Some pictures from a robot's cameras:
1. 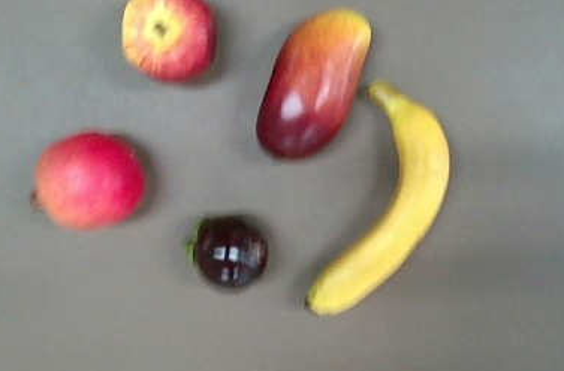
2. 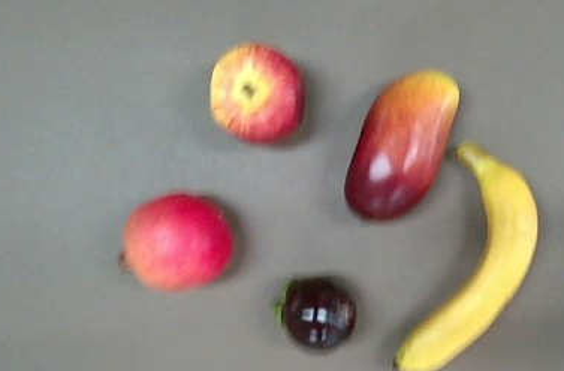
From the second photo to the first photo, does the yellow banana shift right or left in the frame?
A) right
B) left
B
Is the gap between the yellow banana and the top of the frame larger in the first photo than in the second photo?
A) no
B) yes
A
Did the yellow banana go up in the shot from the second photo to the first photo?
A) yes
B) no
A
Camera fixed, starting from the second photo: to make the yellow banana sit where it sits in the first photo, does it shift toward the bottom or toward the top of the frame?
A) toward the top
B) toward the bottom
A
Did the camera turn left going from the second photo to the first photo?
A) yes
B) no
B
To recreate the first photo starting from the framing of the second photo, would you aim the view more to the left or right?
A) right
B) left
A
